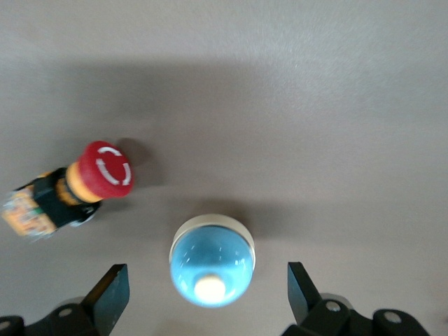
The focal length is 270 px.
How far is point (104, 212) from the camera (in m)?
0.199
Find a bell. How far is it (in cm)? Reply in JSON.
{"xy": [212, 260], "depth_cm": 17.3}
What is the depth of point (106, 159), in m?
0.166
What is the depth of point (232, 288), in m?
0.178
